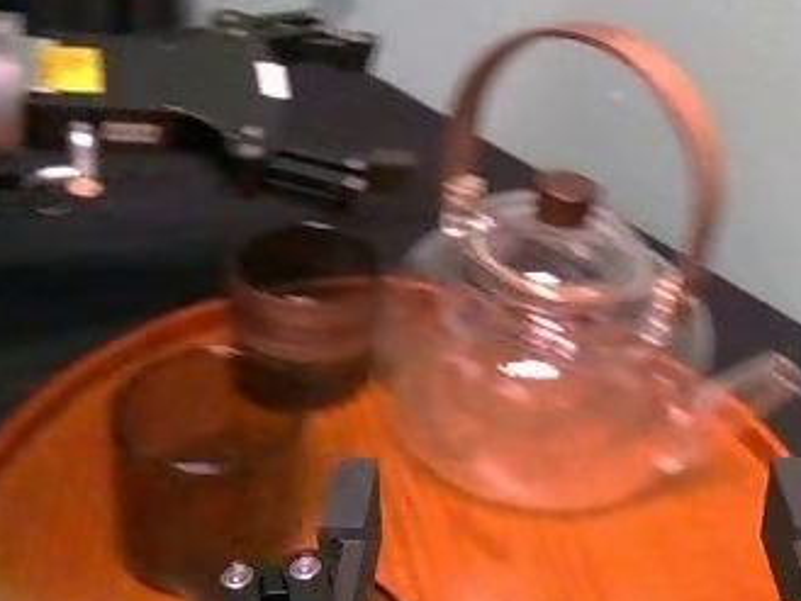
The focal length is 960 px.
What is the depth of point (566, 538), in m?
0.38
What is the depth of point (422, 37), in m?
0.80
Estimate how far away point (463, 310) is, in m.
0.39
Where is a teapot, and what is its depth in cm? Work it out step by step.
Pixel: (549, 390)
Endpoints: (480, 62), (631, 496)
Apparent span = √((631 - 480)² + (496 - 62)²) = 460 px
Physical span ≈ 18.9 cm
Distance = focal length · physical span / apparent span = 960 · 18.9 / 460 = 39.4 cm
